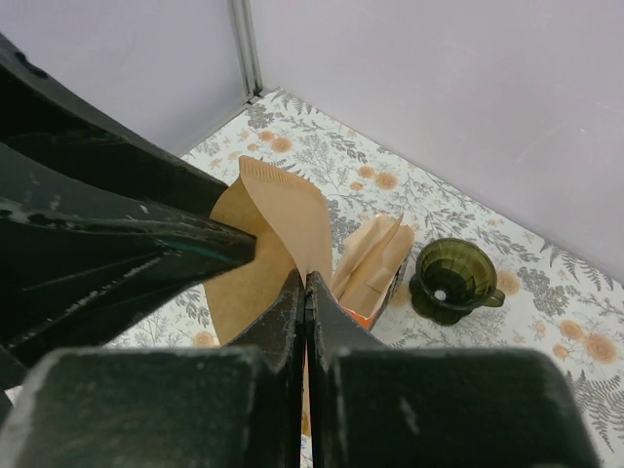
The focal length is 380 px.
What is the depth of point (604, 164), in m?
0.493
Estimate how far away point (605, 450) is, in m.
0.467
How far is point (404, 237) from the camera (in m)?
0.486
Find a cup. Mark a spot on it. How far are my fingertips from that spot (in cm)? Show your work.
Where the fingertips would meet: at (304, 280), depth ≈ 14.9 cm
Cup: at (453, 282), depth ≈ 56.3 cm
Ahead = object depth - fingertip depth = 56.3 - 14.9 = 41.4 cm
Right of the fingertips ≈ 21.4 cm
Down from the fingertips ≈ 5.2 cm
Total distance = √(ahead² + right² + down²) = √(41.4² + 21.4² + 5.2²) = 46.9 cm
